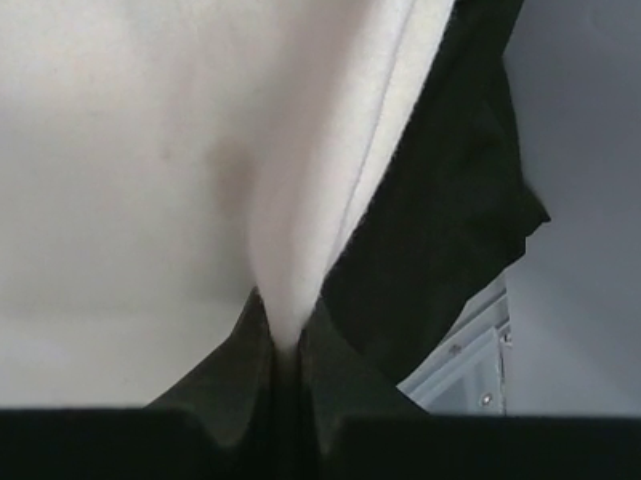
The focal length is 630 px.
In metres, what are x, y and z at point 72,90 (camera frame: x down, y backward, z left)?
(-0.036, -0.147, 0.059)

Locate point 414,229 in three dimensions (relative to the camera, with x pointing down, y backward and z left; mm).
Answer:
(-5, -274, -40)

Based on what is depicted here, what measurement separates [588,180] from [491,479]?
0.286 m

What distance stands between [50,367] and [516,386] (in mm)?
382

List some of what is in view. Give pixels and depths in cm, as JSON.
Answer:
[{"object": "cream shirt", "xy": [71, 101], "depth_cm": 14.8}, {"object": "black cloth", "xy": [439, 212], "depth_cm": 28.1}]

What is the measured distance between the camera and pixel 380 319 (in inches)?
11.16

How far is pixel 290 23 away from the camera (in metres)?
0.142

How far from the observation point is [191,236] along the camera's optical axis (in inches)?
6.38

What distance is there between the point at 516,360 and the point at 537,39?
0.259m

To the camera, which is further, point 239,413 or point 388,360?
point 388,360

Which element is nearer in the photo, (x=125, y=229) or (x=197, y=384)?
(x=197, y=384)

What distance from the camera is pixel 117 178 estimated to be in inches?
6.18

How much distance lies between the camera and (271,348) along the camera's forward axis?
0.104m

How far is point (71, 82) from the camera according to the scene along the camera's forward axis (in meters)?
0.146

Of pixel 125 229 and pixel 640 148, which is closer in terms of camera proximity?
pixel 125 229

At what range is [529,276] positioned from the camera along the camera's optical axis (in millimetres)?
379

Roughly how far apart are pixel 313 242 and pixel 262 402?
51 millimetres

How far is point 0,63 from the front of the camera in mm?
142
